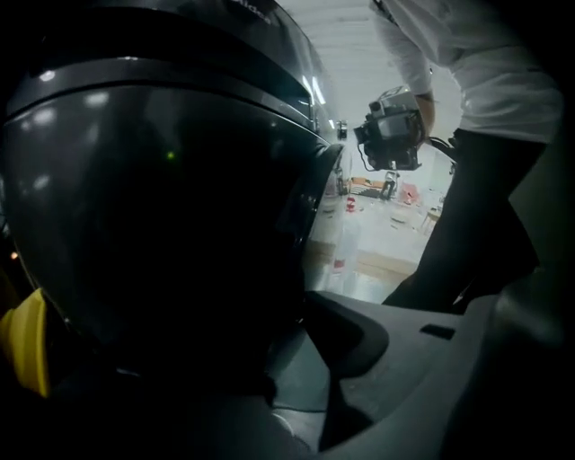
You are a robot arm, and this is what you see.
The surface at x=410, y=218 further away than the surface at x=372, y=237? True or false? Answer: True
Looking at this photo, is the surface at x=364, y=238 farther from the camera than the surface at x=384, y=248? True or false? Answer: True
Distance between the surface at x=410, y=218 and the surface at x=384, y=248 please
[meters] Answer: Roughly 2.26 m
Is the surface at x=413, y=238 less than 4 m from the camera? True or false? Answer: True
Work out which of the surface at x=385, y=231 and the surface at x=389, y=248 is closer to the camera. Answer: The surface at x=389, y=248
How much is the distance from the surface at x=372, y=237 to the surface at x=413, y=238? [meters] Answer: Roughly 0.99 m
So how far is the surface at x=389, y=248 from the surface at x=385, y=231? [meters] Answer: Roughly 0.67 m
